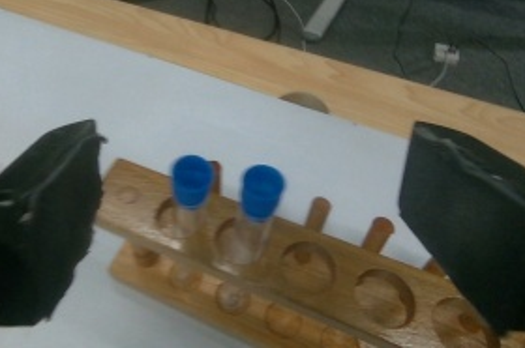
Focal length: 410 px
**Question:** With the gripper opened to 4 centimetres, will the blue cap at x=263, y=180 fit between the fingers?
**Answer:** yes

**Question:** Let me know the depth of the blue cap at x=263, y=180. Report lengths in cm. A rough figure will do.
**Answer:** around 15 centimetres

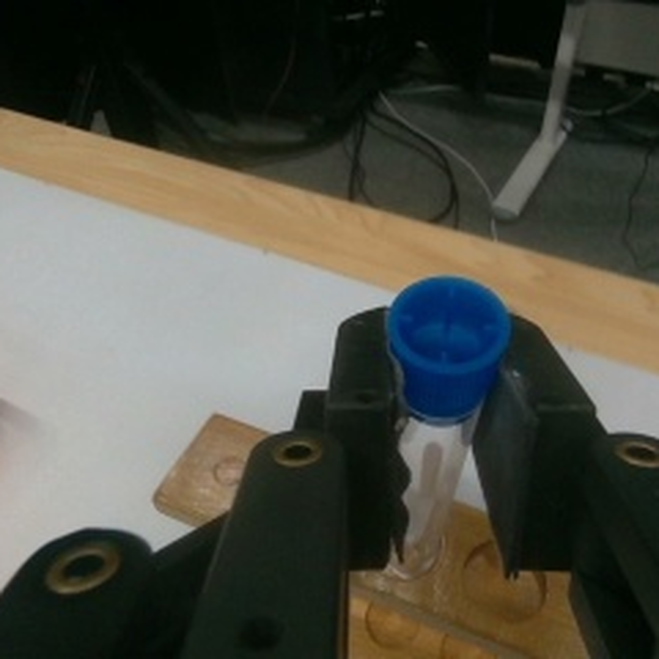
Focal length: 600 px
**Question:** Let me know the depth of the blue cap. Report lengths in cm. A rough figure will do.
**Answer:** around 9 centimetres

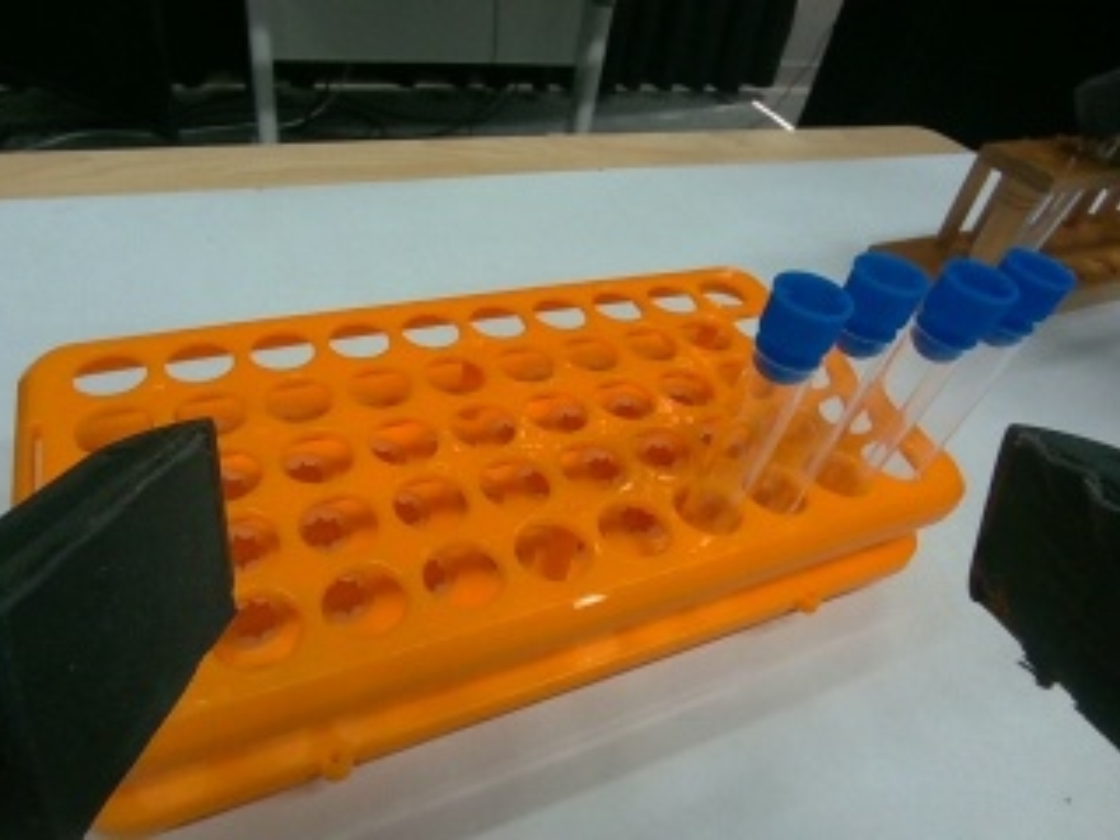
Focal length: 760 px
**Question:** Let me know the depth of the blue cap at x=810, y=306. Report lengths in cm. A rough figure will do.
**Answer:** around 15 centimetres

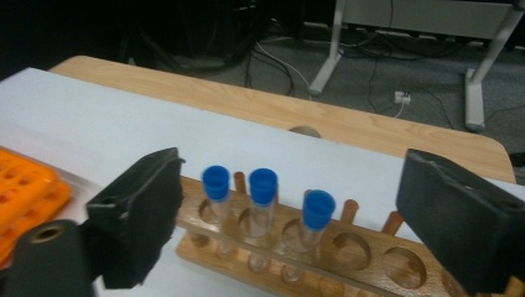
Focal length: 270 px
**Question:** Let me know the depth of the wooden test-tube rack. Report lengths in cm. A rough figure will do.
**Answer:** around 16 centimetres

